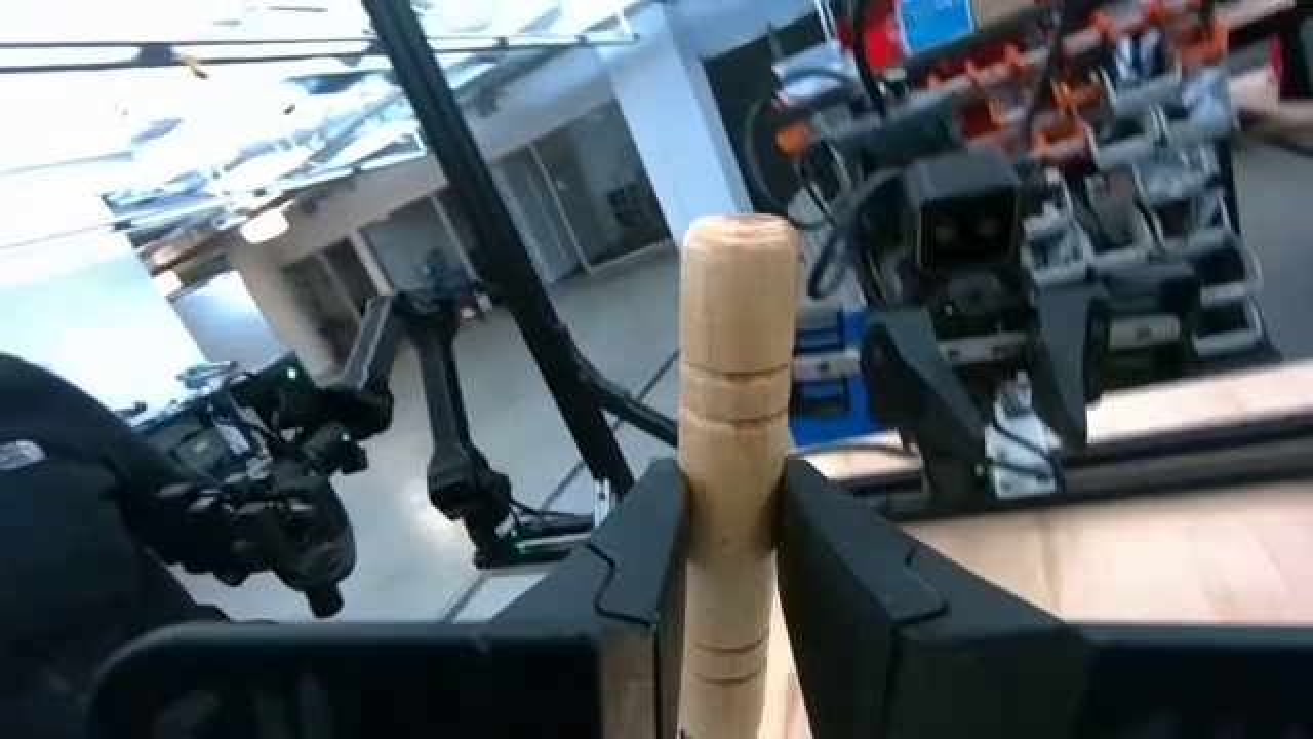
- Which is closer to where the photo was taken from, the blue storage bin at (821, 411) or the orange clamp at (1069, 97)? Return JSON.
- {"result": "blue storage bin"}
